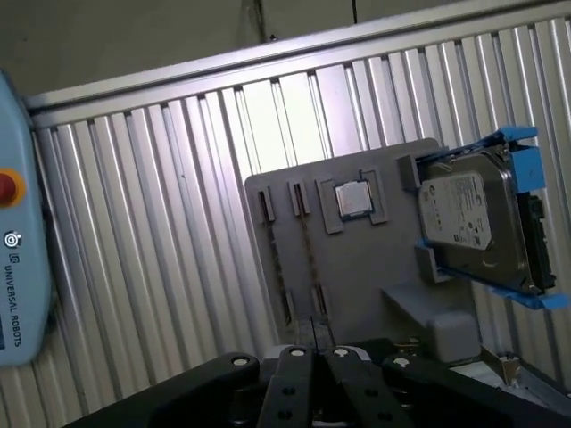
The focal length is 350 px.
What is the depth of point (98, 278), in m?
0.373
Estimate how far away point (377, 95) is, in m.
0.368
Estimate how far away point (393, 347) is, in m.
0.324
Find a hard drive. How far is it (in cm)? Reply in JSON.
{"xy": [480, 211], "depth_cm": 25.5}
